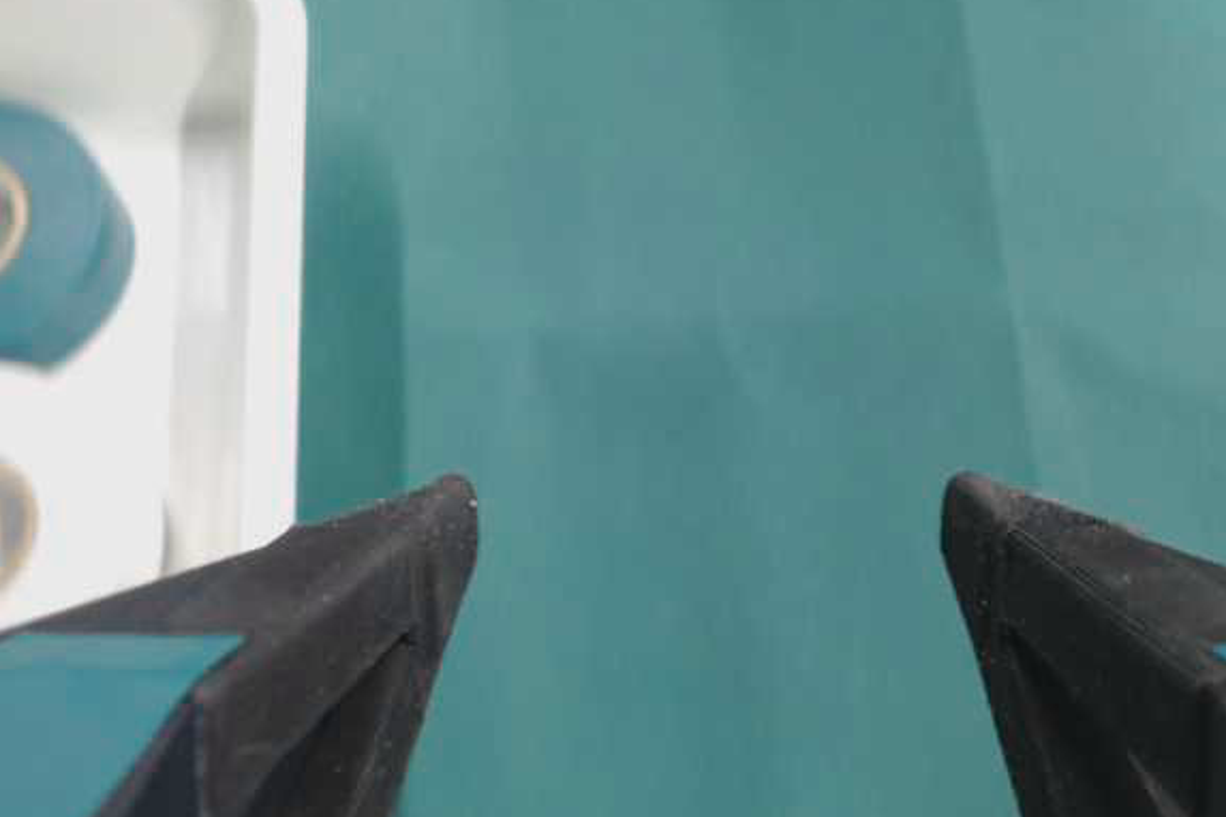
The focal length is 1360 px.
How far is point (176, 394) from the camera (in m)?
0.311
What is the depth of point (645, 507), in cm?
30.0
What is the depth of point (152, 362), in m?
0.315
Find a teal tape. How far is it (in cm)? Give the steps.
Location: (67, 240)
Endpoints: (66, 131), (66, 356)
Size in pixels = 356 - 131 = 225 px
Physical size ~ 5.3 cm
Distance from the camera = focal length * physical size / size in pixels = 1360 * 5.3 / 225 = 32.0 cm
